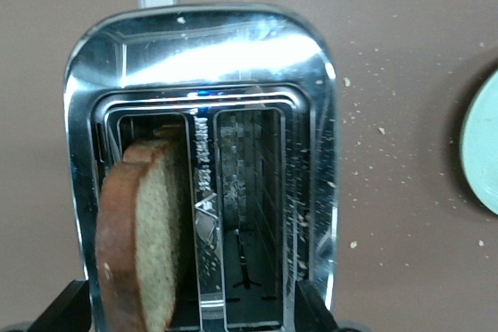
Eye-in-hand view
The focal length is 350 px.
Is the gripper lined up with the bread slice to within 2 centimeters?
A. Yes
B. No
B.
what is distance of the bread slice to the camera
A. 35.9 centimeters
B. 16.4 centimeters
B.
